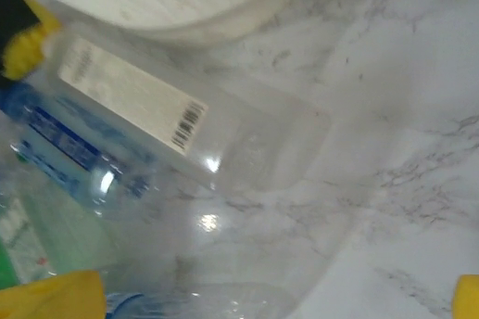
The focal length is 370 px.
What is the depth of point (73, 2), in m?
0.212
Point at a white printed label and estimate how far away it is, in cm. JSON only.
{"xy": [148, 102], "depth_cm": 22.8}
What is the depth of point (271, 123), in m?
0.259
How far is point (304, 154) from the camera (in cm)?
24.8
